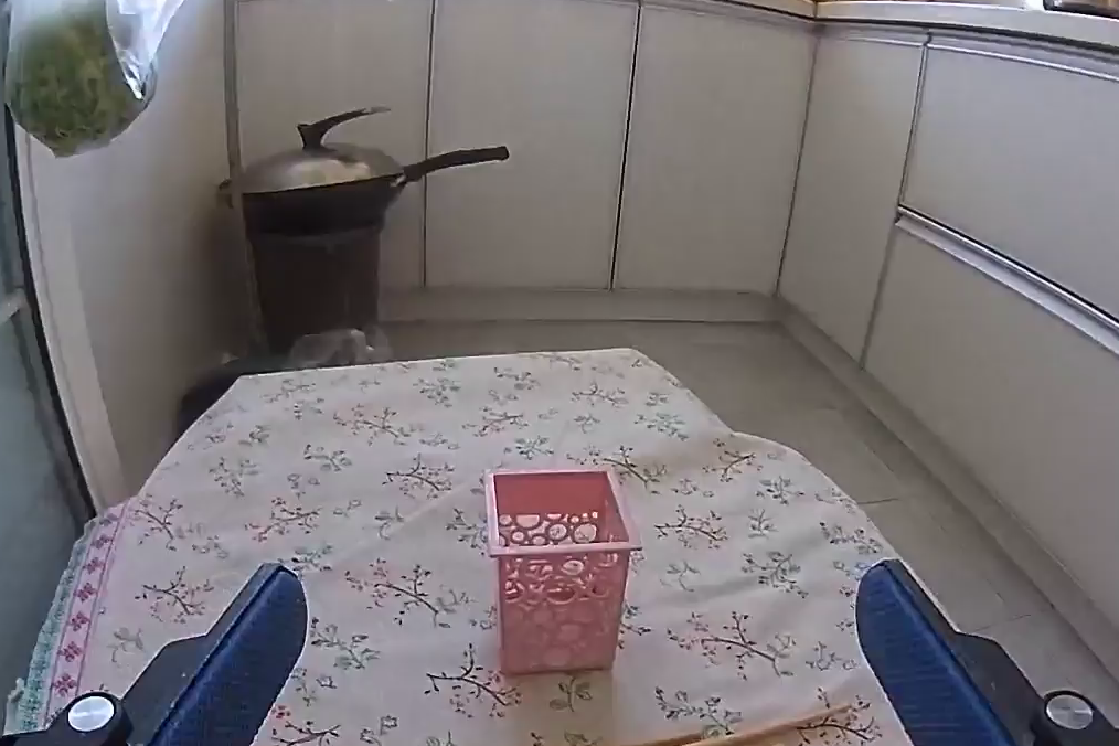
(1) Does the pink perforated basket seen at x=569, y=609 have a width smaller than 20 centimeters? Write 1 for yes and 0 for no.
Solution: 1
(2) Toward the floral cloth seen at x=349, y=476, how far does the pink perforated basket seen at x=569, y=609 need to go in each camera direction: left/right, up/down, forward/back?
Solution: left: 18.1 centimeters, then up: 4.7 centimeters, then forward: 16.7 centimeters
